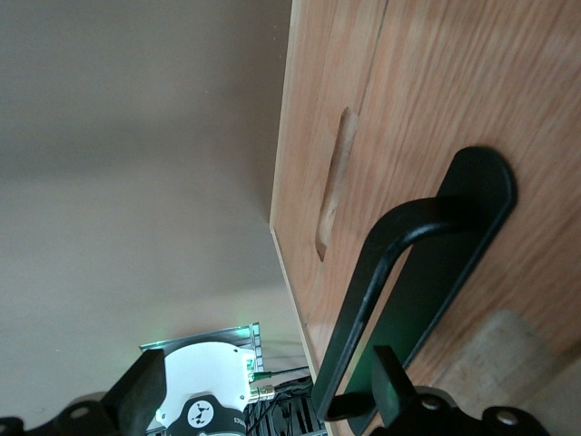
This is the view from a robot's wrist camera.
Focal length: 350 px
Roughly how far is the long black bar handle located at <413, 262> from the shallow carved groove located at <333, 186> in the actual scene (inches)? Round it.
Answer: 4 inches
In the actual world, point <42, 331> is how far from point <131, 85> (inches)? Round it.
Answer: 15 inches
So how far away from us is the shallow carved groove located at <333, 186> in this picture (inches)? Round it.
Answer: 10 inches
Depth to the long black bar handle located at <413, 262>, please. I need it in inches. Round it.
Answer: 6 inches
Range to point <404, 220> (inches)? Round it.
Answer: 5 inches
